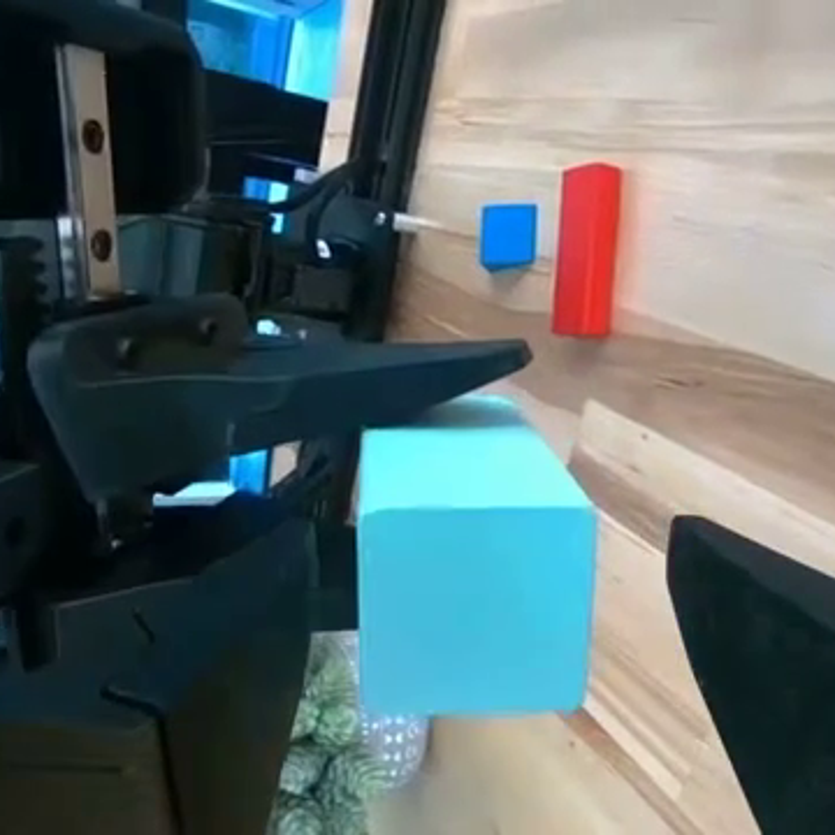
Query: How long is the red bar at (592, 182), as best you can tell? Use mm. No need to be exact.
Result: about 76 millimetres
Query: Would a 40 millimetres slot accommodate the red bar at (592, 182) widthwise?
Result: yes
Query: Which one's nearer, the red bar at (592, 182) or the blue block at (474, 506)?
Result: the blue block
